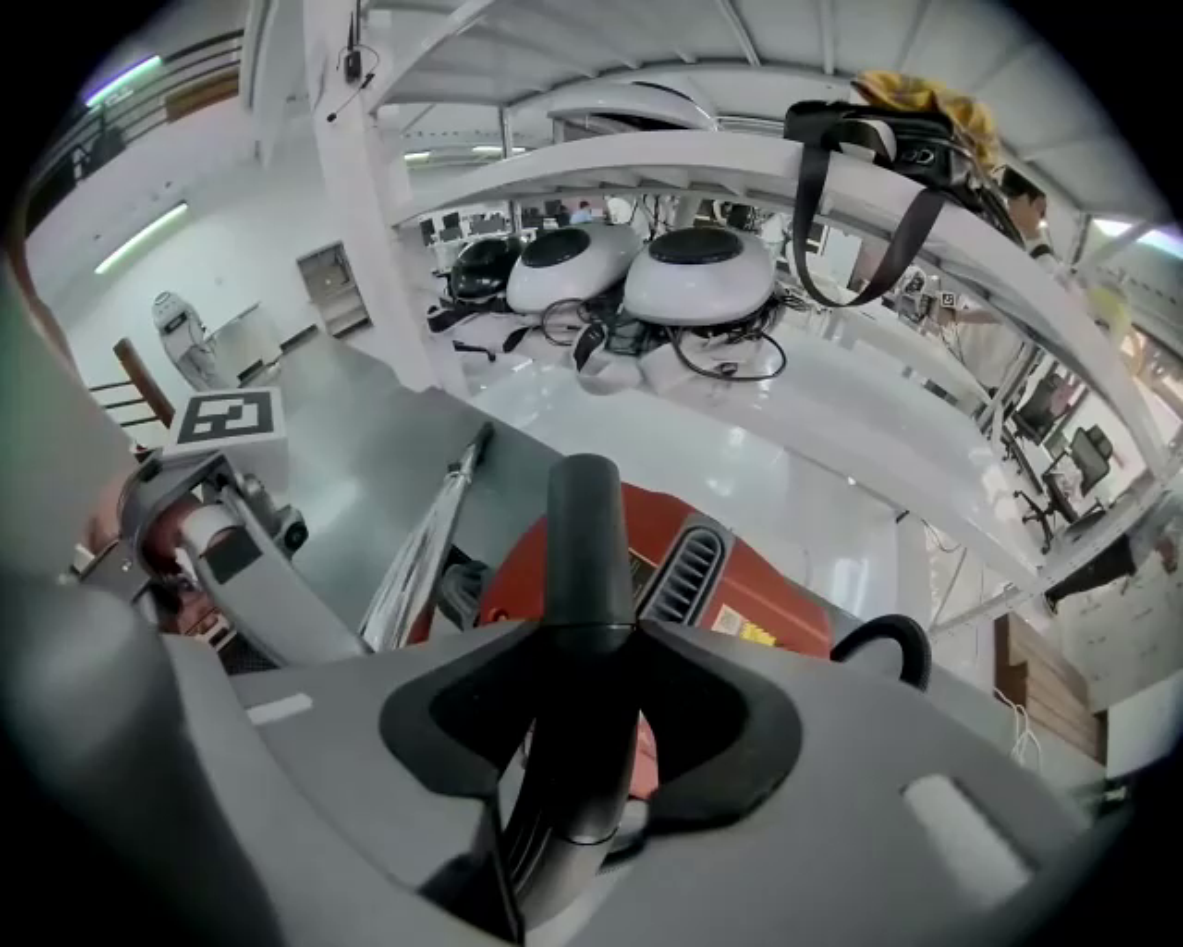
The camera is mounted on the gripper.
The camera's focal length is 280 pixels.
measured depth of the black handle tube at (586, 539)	10.5 centimetres.
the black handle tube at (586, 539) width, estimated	3.2 centimetres.
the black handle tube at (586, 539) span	6.7 centimetres.
